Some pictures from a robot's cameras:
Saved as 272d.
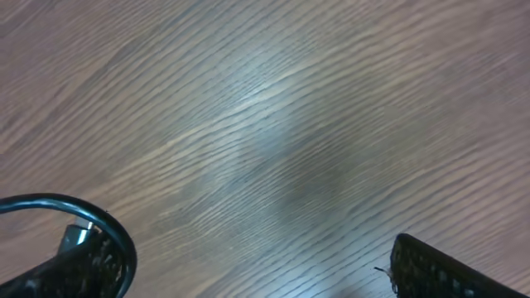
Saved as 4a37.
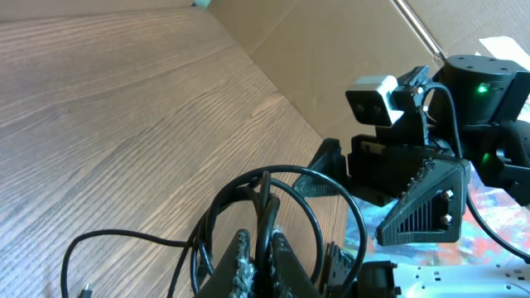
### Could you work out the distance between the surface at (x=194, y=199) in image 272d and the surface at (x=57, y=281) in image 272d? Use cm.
24.9 cm

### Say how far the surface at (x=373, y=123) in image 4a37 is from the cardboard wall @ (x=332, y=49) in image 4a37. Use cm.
65.4 cm

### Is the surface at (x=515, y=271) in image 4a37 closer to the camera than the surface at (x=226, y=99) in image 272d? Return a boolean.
false

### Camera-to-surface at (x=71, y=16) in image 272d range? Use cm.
30.3 cm

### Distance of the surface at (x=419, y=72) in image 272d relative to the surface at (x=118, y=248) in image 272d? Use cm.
31.1 cm

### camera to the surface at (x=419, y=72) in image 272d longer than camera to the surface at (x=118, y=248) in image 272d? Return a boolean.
true

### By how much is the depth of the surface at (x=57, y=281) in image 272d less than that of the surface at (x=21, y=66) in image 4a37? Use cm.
33.5 cm

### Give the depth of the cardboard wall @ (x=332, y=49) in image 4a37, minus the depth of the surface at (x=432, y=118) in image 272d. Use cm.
54.9 cm

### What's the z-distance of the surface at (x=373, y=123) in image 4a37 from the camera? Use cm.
25.5 cm

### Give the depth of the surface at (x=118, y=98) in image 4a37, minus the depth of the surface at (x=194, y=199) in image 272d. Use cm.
17.6 cm

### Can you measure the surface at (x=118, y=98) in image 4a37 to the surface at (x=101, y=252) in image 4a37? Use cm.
27.0 cm

